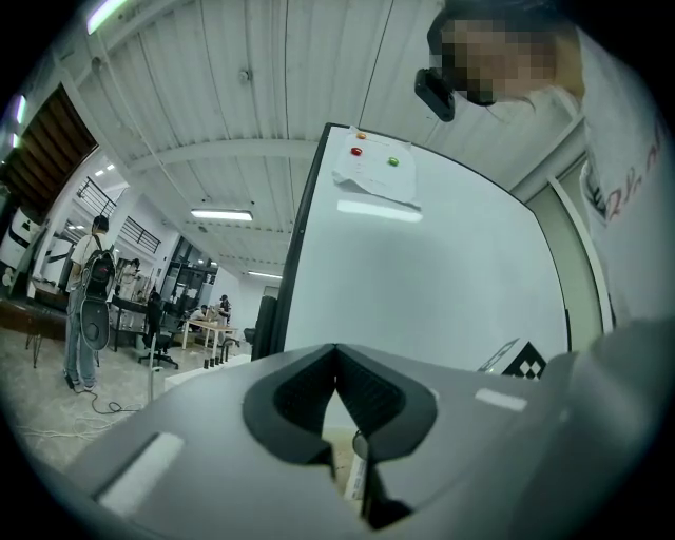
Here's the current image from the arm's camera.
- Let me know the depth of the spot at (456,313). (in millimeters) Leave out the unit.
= 238
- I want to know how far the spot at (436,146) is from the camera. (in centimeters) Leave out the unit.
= 127
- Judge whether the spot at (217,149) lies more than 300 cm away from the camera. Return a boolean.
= False
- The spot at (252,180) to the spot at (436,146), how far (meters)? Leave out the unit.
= 2.33
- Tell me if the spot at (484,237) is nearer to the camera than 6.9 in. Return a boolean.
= False
